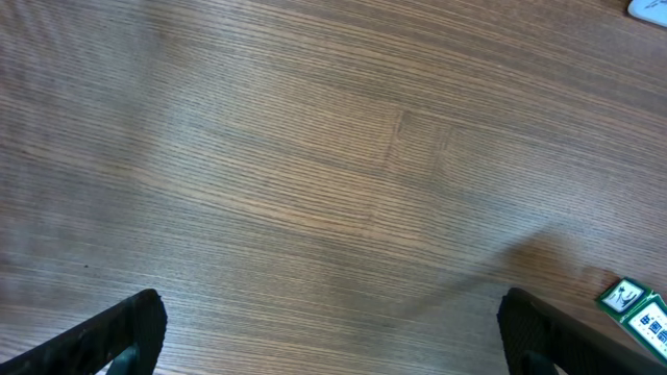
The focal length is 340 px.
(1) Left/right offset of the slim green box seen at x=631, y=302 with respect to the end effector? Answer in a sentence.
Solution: The lateral offset of the slim green box seen at x=631, y=302 from the gripper fingertips is 9.0 inches to the right.
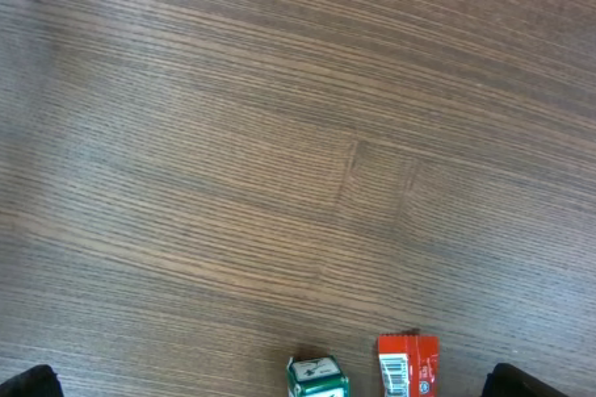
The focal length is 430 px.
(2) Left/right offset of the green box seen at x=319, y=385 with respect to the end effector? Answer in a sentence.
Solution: The lateral offset of the green box seen at x=319, y=385 from the gripper fingertips is 0.9 inches to the right.
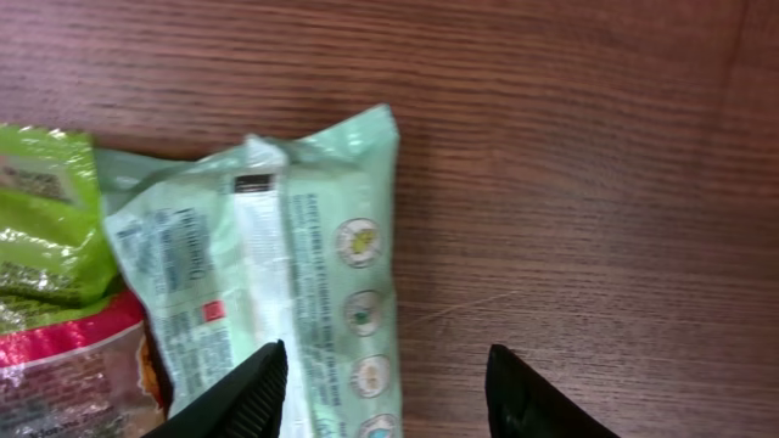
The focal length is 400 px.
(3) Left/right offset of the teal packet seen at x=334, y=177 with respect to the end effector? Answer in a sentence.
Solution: The lateral offset of the teal packet seen at x=334, y=177 from the gripper fingertips is 0.5 inches to the left.
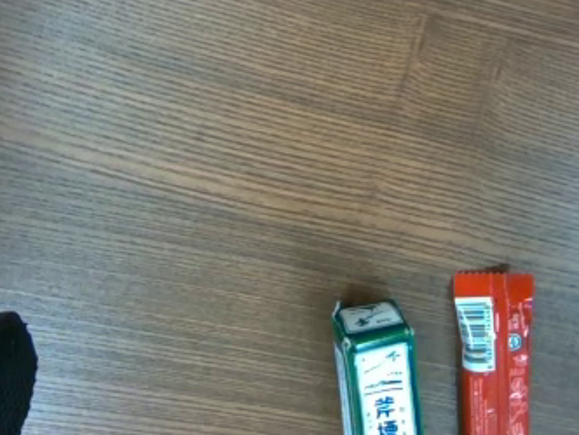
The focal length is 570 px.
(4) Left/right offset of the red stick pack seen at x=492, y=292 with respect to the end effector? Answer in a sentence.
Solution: The lateral offset of the red stick pack seen at x=492, y=292 from the gripper fingertips is 3.0 inches to the right.
